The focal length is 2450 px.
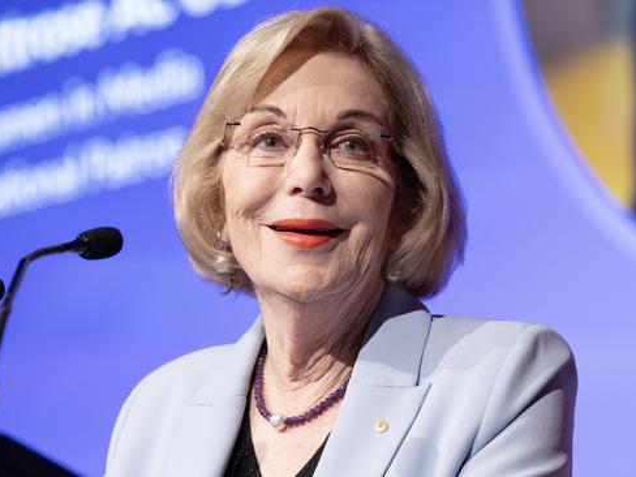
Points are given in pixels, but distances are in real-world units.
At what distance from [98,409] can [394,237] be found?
3.78 metres

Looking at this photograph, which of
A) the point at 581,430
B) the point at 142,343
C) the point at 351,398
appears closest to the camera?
the point at 351,398

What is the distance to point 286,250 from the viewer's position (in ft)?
15.9

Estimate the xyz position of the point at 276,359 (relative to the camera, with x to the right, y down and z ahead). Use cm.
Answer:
(-9, 26, 526)

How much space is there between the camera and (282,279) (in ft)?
15.9

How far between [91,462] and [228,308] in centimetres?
88

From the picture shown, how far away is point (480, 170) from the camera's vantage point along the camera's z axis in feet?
23.9

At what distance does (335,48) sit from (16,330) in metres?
4.40

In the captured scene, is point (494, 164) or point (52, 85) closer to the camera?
point (494, 164)

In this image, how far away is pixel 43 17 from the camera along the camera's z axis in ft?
30.7

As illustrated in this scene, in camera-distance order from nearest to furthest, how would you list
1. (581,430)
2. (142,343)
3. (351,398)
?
(351,398)
(581,430)
(142,343)

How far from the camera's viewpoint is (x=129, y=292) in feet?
29.2

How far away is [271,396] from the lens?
5.25 meters

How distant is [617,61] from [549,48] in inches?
12.7

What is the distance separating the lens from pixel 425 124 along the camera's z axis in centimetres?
516

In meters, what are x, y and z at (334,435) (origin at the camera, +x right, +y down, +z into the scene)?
(0.03, 0.38, 4.68)

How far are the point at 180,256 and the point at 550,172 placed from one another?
2040mm

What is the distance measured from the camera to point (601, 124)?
6.87 metres

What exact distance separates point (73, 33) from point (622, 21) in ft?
9.97

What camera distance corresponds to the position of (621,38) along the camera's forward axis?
22.3 ft

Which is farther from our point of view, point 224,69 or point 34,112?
point 34,112

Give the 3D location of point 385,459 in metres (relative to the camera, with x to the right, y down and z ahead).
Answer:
(0.13, 0.41, 4.55)

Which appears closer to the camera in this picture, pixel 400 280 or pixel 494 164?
pixel 400 280
